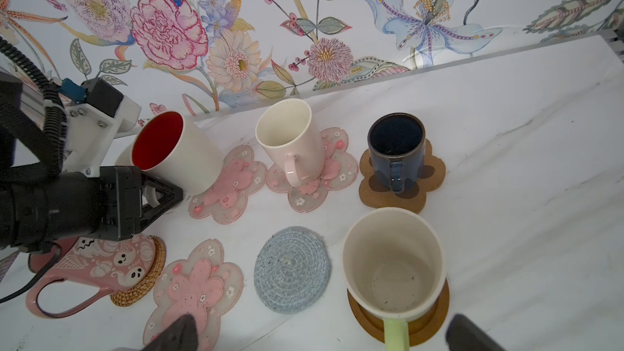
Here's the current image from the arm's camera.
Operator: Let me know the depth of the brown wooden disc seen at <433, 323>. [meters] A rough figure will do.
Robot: 0.26 meters
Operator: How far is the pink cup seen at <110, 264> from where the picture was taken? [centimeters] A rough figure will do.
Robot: 35 centimeters
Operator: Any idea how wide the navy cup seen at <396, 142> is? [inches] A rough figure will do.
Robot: 2 inches
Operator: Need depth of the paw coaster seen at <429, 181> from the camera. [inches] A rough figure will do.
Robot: 13 inches
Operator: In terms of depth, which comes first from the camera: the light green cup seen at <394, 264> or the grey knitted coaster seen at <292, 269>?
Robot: the light green cup
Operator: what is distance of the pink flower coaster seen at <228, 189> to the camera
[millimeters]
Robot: 451 millimeters
